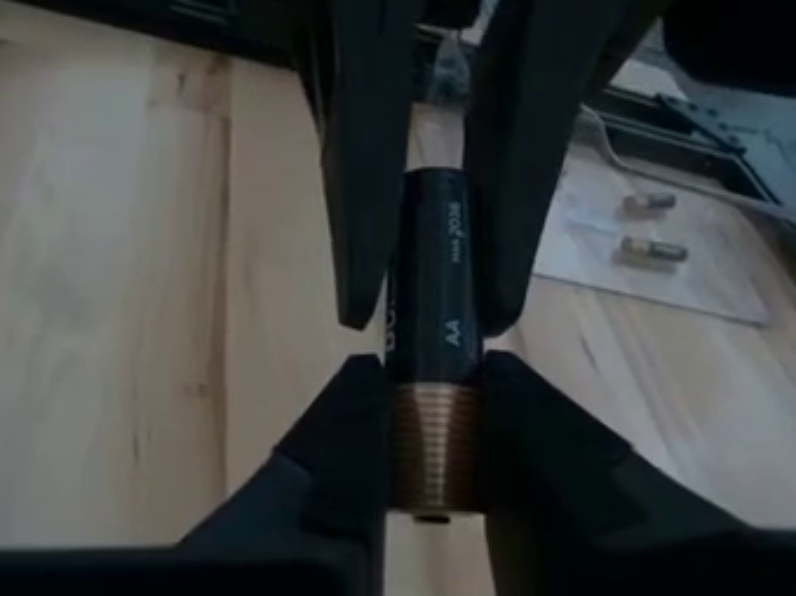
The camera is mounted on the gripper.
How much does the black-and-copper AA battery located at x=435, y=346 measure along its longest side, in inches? It's 2.0 in long.
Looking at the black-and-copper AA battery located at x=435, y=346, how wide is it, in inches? I'd estimate 0.5 in.
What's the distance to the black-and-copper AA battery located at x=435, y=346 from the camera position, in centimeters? 10.1 cm or so.
